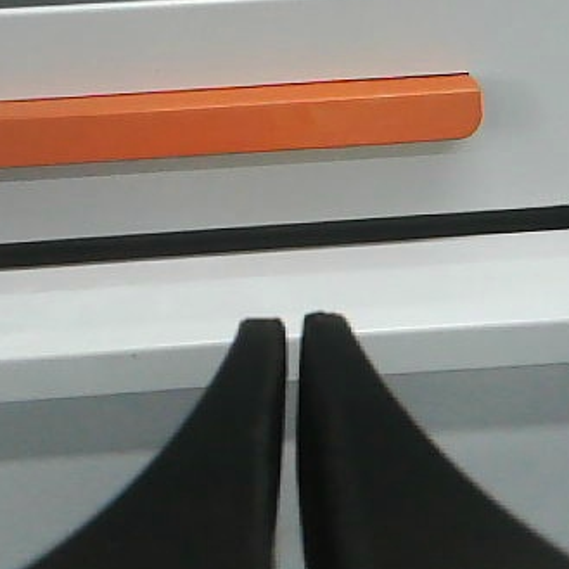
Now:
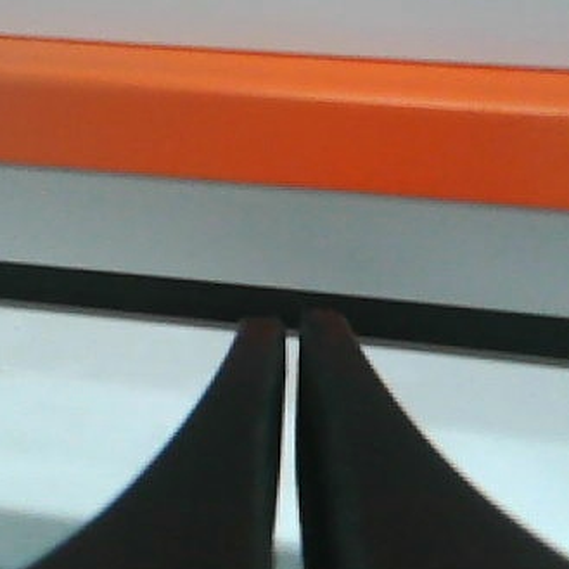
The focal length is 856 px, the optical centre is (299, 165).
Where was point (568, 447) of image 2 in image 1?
[279, 283]
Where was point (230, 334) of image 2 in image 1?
[82, 267]
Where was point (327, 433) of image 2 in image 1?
on the gripper
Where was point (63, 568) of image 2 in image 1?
on the gripper
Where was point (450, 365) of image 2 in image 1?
[215, 261]
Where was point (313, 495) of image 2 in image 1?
on the gripper
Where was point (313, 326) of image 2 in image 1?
on the gripper
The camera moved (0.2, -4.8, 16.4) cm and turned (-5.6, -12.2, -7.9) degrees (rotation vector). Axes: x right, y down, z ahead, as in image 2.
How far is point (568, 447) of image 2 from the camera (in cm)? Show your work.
In image 1: (279, 283)
Lens distortion: small
Corrected for the turn = (279, 283) rotated by (5.6, 12.2, 7.9) degrees = (452, 209)
Parallax in y = 209 - 447 = -238 px
Pixels from centre = 209 - 165 = 44 px
Depth = (focal length * move down - pixels from centre * move ahead) / parallax = (856 * (-4.8) - 44 * 16.4) / (-238) = (-4108.8 - 721.6) / (-238) = -4830.4 / (-238) = 20.3 cm
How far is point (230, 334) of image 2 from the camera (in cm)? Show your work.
In image 1: (82, 267)
Lens distortion: small
Corrected for the turn = (82, 267) rotated by (5.6, 12.2, 7.9) degrees = (263, 164)
Parallax in y = 164 - 334 = -170 px
Pixels from centre = 164 - 165 = -1 px
Depth = (focal length * move down - pixels from centre * move ahead) / parallax = (856 * (-4.8) - (-1) * 16.4) / (-170) = (-4108.8 - (-16.4)) / (-170) = -4092.4 / (-170) = 24.1 cm
